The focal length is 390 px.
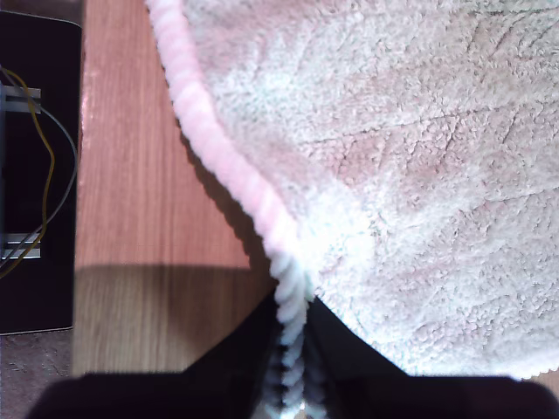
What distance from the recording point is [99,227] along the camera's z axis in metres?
0.125

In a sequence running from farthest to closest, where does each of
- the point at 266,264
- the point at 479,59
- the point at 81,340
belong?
1. the point at 479,59
2. the point at 266,264
3. the point at 81,340

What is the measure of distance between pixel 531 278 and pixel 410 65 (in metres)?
0.112

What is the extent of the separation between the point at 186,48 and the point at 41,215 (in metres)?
0.638

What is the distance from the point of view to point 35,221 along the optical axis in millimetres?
643

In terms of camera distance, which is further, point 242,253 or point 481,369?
point 481,369

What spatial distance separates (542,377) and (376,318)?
0.109 m

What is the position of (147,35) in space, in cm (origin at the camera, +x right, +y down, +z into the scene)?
(-4.5, -5.7, 12.9)

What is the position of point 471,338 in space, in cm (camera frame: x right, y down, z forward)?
(7.7, 5.2, 16.4)

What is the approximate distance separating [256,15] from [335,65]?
3.2cm

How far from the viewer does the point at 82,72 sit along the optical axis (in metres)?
0.123

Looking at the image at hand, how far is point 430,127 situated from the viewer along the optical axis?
155 mm

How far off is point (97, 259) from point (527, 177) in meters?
0.178

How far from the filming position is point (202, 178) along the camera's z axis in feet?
0.446

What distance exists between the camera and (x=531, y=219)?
0.181m

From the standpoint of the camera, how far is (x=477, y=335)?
166 millimetres

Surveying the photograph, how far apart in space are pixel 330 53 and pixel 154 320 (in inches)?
4.34

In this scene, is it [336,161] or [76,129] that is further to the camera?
[76,129]

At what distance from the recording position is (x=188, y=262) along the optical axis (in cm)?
13.4

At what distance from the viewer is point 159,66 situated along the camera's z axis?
0.131m

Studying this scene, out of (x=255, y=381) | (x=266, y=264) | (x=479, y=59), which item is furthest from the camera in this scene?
(x=479, y=59)

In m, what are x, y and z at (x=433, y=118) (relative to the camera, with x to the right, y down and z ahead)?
(0.058, -0.037, 0.156)

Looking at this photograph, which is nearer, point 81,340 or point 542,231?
point 81,340
